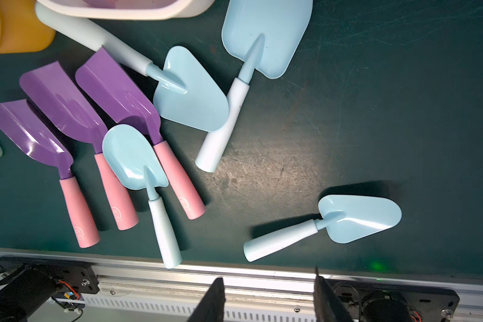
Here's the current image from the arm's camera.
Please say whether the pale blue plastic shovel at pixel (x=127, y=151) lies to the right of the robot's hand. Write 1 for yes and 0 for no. 0
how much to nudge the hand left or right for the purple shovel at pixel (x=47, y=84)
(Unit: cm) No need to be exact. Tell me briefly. For the purple shovel at pixel (x=47, y=84): 24cm to the left.
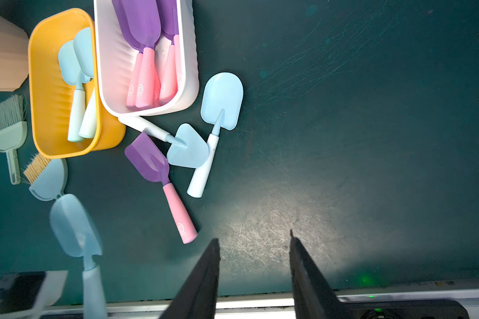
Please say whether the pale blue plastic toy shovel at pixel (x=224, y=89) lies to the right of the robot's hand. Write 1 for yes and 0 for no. 0
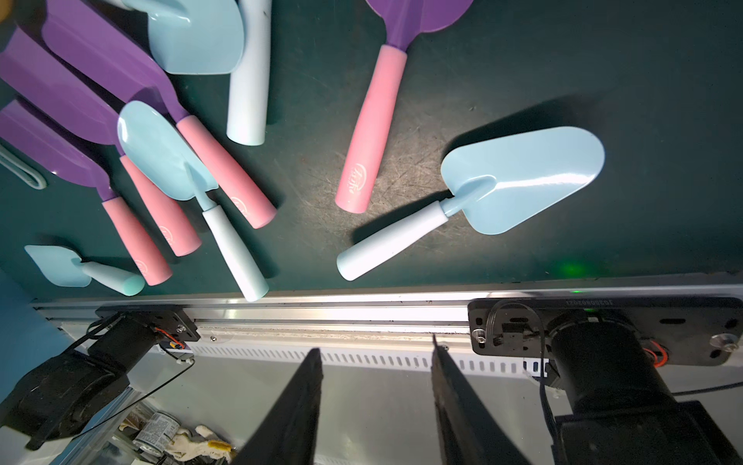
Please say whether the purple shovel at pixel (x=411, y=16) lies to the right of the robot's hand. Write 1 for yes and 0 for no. 1
